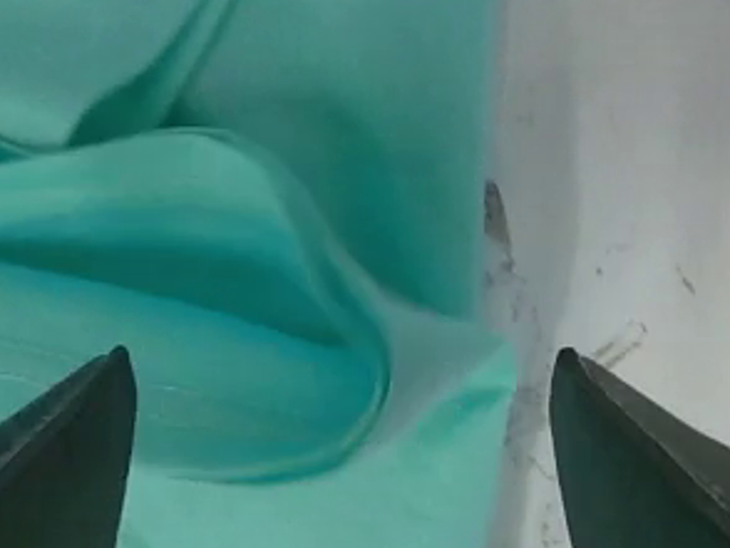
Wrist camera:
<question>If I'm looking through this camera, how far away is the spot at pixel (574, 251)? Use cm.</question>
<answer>roughly 20.0 cm</answer>
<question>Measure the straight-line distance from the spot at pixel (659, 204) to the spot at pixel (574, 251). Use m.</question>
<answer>roughly 0.019 m</answer>
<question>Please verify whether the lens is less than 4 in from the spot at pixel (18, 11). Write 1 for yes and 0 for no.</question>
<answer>0</answer>
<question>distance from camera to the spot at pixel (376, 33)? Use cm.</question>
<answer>roughly 19.6 cm</answer>
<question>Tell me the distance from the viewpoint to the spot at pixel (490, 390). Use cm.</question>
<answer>roughly 19.8 cm</answer>
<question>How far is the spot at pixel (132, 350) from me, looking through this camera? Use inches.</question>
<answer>roughly 7.4 in</answer>
